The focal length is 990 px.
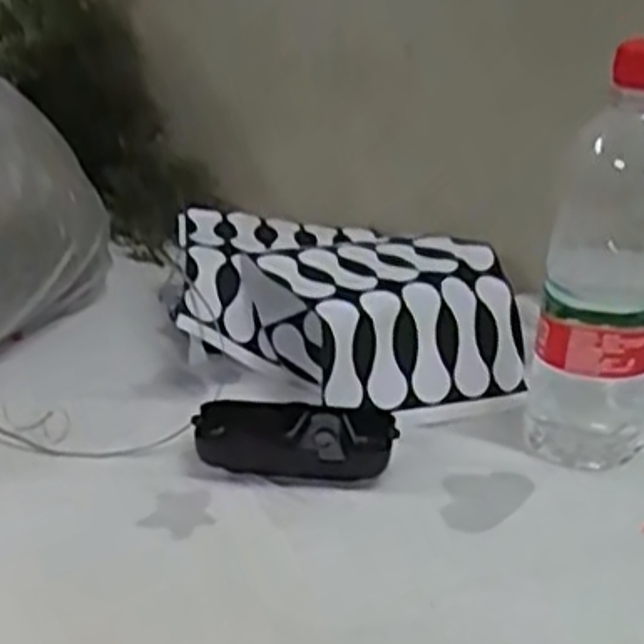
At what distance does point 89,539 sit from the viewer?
1.597ft

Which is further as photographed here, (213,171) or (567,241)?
(213,171)

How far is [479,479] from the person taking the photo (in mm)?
554

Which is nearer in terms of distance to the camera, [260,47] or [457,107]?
[457,107]

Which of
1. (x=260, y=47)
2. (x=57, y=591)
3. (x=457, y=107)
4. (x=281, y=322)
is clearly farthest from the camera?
(x=260, y=47)

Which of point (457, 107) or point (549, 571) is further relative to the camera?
point (457, 107)

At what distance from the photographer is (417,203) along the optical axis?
2.551 ft

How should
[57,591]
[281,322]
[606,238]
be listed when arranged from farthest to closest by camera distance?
[281,322] → [606,238] → [57,591]

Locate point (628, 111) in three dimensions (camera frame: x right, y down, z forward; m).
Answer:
(0.146, -0.099, 0.517)

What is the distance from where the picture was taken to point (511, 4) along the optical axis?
2.362 ft

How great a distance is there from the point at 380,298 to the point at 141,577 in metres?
0.23

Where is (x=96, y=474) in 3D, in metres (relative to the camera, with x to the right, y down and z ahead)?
(-0.126, 0.085, 0.541)

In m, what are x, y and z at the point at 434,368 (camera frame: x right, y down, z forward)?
(0.067, 0.030, 0.615)

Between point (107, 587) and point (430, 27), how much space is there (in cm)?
45.7

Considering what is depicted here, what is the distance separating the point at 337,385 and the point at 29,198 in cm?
25.7

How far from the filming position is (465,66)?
73.6cm

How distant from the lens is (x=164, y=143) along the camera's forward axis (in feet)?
3.08

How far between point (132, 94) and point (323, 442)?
1.986 ft

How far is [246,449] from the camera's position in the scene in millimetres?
554

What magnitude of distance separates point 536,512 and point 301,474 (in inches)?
4.96

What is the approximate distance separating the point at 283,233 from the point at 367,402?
205mm

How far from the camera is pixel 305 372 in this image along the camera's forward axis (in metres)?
0.67

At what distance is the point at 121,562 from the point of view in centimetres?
47.2
